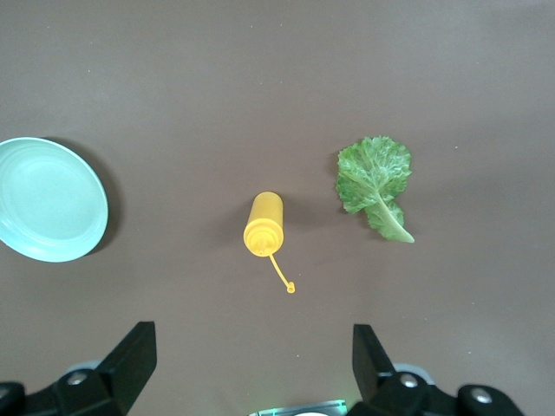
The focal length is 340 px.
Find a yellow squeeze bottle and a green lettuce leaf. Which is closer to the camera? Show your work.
Yellow squeeze bottle: at (263, 236), depth ≈ 38.5 cm
Green lettuce leaf: at (375, 165), depth ≈ 49.3 cm
Compare the depths: 38.5 < 49.3
Closer to the camera: yellow squeeze bottle
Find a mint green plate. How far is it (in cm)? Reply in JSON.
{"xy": [53, 195], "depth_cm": 52.3}
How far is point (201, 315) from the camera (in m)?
0.598
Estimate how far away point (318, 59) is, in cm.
46.0
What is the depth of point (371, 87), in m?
0.472
